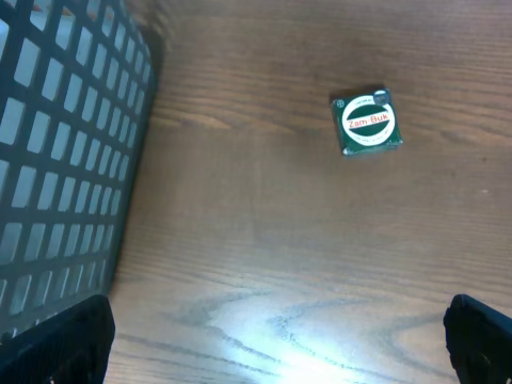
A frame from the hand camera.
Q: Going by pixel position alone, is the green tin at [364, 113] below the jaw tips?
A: no
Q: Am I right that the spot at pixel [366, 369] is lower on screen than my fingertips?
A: yes
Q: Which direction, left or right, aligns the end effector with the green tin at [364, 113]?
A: right
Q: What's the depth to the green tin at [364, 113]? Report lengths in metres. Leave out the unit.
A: 0.376
